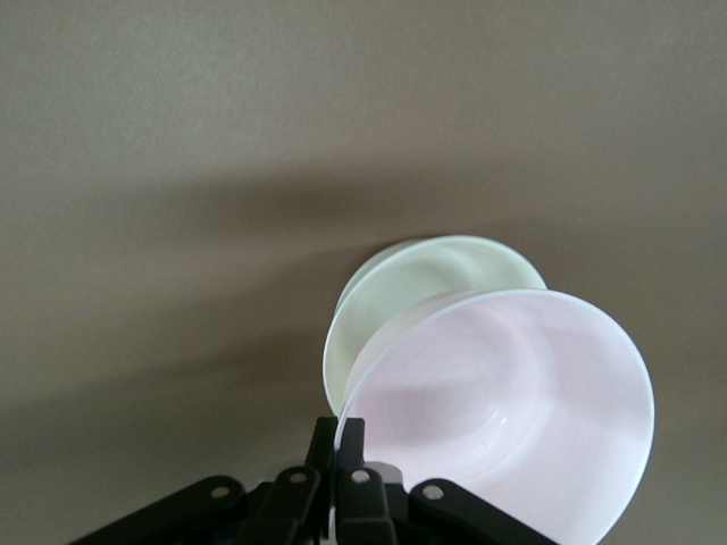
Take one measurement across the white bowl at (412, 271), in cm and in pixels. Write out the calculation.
Actual size ≈ 11.2 cm
Edge pixels: (323, 354), (502, 245)
Size in the image = √((502 - 323)² + (354 - 245)²) = 210 px
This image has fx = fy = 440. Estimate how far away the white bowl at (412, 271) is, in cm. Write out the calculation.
Distance = focal length × actual size / size in the image = 440 × 11.2 / 210 = 23.5 cm
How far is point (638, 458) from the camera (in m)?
0.169
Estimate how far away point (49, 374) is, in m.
0.218
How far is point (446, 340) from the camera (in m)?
0.211
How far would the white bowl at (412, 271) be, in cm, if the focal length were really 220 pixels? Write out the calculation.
Distance = focal length × actual size / size in the image = 220 × 11.2 / 210 = 11.7 cm
